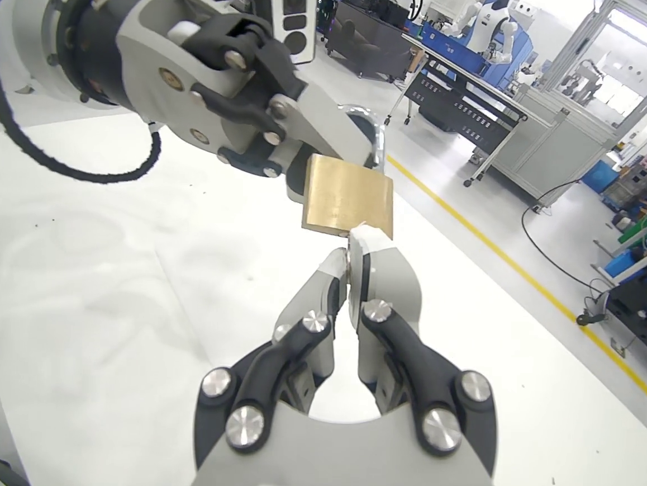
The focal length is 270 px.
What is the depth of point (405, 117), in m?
3.152
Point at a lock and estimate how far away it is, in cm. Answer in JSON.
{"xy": [348, 195], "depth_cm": 12.8}
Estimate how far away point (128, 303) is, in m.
0.254
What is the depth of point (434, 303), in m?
0.396
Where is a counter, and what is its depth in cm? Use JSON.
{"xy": [114, 244], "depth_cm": 28.5}
